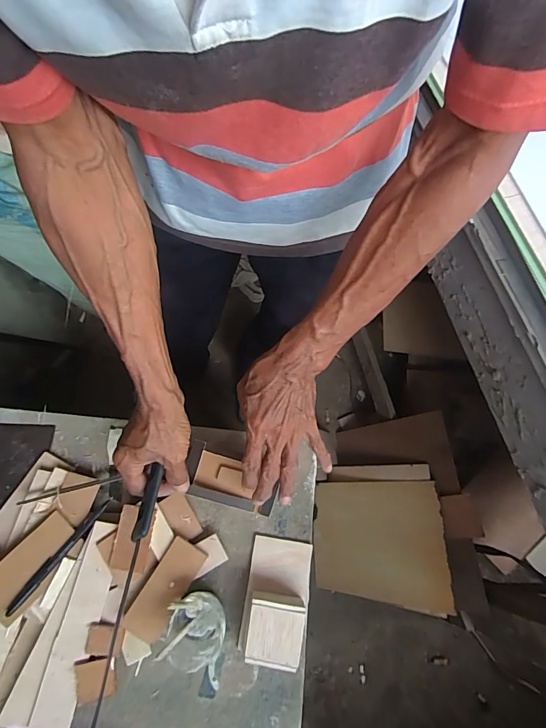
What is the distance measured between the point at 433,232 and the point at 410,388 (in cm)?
83.4

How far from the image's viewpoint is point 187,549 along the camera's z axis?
1.537 ft

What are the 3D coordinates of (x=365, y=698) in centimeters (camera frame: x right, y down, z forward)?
(21.9, 79.2, 92.6)

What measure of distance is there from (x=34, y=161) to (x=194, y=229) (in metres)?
0.194

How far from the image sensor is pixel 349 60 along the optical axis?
0.655 feet

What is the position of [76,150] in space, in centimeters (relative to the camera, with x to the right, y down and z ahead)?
(-13.8, -15.0, 27.5)

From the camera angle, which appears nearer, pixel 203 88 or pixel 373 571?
pixel 203 88

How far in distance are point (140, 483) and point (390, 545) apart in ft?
2.238

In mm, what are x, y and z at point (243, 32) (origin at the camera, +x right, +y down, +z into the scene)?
(-14, -154, 182)

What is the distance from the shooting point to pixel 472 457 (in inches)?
44.85

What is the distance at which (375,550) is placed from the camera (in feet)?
2.964

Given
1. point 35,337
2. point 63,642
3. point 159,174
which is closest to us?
point 159,174

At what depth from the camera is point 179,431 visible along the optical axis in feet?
1.320

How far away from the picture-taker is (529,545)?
1.008m

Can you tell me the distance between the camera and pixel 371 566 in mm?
898

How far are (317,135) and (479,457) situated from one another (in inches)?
44.28

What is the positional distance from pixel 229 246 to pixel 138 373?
0.196 metres

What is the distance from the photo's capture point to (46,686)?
426 mm

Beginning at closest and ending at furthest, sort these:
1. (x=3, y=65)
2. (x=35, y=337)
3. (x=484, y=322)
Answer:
(x=3, y=65) → (x=484, y=322) → (x=35, y=337)

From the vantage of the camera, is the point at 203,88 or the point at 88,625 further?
the point at 88,625

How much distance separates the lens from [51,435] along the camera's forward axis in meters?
0.519

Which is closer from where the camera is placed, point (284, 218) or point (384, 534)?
point (284, 218)

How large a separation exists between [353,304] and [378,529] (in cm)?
73.9
